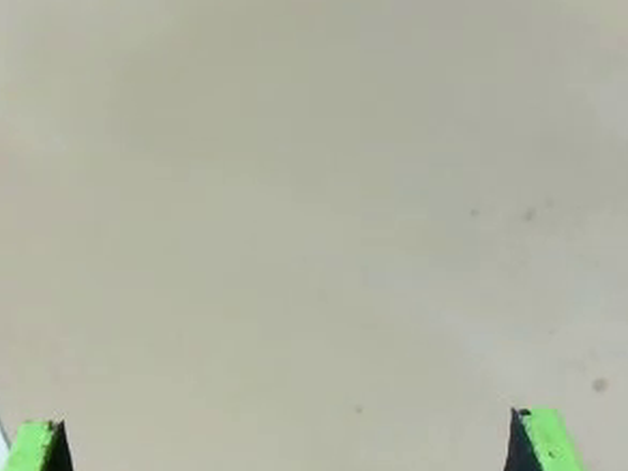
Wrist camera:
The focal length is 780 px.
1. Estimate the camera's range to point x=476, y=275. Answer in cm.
34.4cm
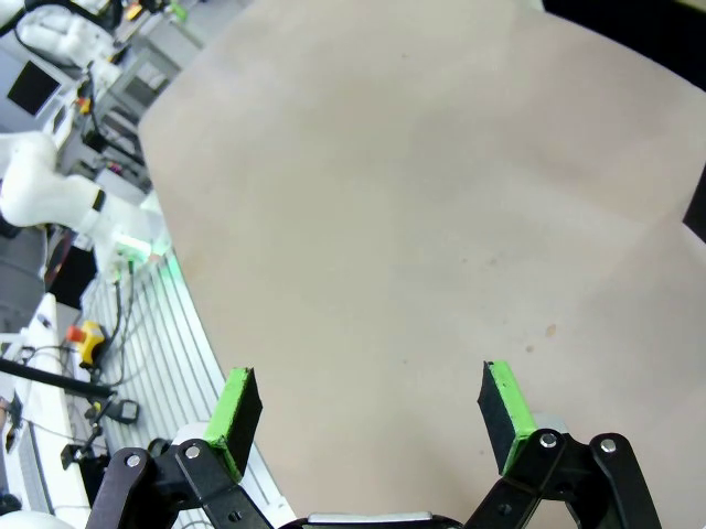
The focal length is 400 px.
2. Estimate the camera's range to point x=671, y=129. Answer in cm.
28.1cm
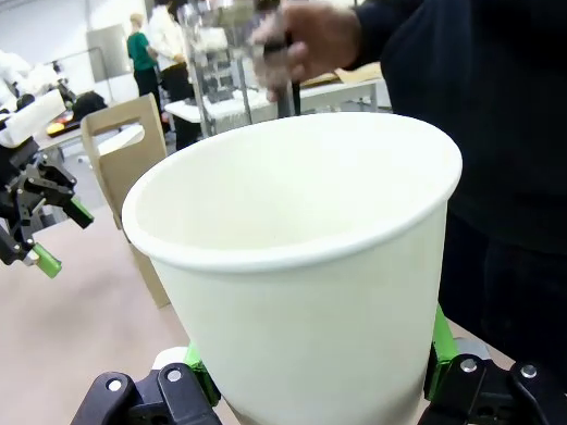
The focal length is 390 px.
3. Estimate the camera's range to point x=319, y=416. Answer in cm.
9.4cm
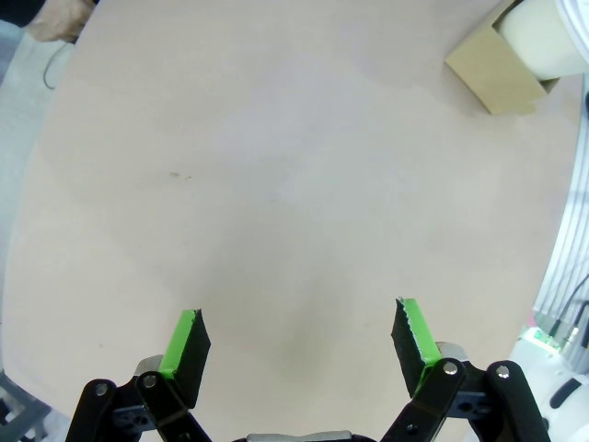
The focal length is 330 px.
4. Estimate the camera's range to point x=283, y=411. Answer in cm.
31.9cm
